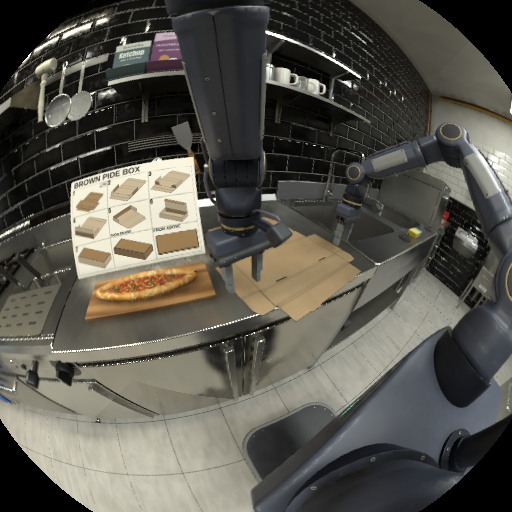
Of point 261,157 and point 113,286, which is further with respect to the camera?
point 113,286

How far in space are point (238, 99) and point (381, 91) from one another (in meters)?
1.87

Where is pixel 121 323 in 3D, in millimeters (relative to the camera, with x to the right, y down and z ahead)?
(-276, 139, 287)

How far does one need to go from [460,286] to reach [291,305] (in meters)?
3.28

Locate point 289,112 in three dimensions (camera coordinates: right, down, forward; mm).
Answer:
(187, -799, 788)

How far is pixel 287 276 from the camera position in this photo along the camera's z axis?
45.2 centimetres

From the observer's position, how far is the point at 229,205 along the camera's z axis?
247mm

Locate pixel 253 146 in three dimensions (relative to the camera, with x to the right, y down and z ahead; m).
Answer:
(-0.003, -0.121, 0.177)

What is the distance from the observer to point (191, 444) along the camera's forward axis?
22.36 inches

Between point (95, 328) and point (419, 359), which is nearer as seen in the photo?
point (419, 359)

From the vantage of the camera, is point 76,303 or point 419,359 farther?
point 76,303

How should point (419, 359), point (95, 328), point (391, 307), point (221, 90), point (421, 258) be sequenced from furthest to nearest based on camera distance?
point (391, 307) > point (421, 258) > point (95, 328) > point (419, 359) > point (221, 90)

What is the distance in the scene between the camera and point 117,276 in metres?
0.40

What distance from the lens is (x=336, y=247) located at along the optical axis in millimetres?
595

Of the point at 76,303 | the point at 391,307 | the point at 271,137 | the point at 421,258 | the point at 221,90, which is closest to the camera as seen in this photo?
the point at 221,90

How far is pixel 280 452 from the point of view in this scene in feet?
1.47

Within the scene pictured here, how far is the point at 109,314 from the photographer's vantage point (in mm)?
285

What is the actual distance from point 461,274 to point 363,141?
2573 mm

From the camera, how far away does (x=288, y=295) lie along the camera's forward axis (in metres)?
0.40

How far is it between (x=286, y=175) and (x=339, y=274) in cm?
76.0

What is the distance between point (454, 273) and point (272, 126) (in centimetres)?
321.5

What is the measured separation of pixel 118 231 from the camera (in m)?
0.41

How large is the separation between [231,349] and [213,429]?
2.660 feet
